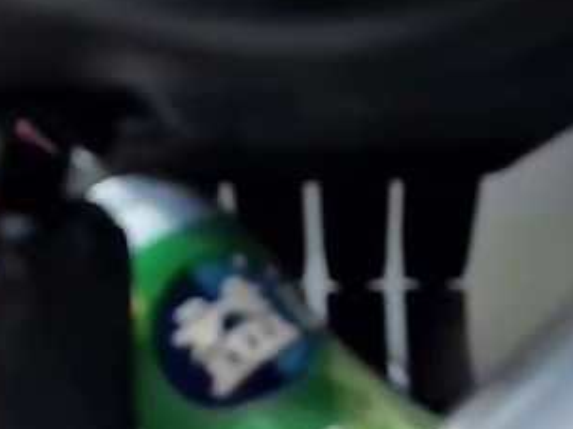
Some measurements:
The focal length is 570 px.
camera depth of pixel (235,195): 8.9 cm
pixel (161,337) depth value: 7.1 cm
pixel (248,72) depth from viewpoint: 6.4 cm
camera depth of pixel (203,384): 7.0 cm
